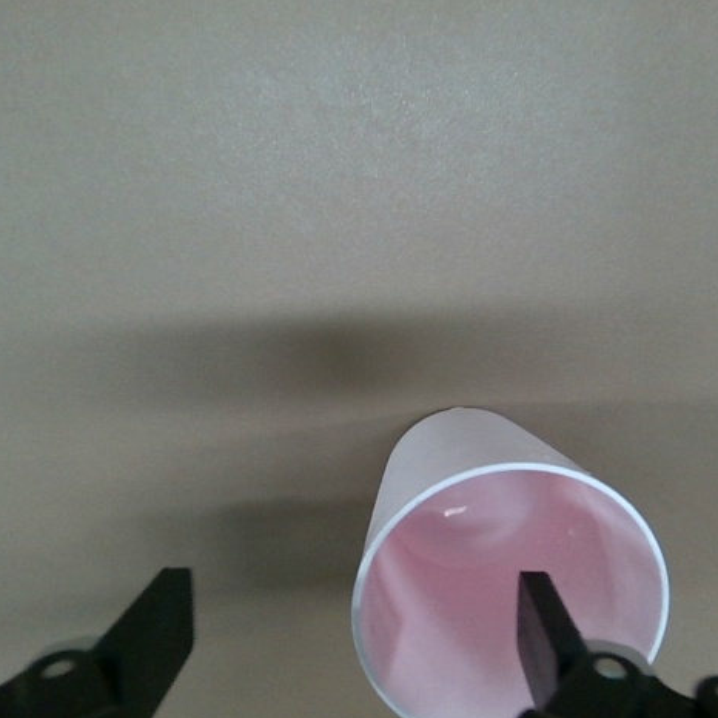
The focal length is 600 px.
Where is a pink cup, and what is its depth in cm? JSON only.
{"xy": [479, 503], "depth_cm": 22.0}
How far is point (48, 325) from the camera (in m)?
0.199
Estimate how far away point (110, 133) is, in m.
0.187
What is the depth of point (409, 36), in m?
0.187
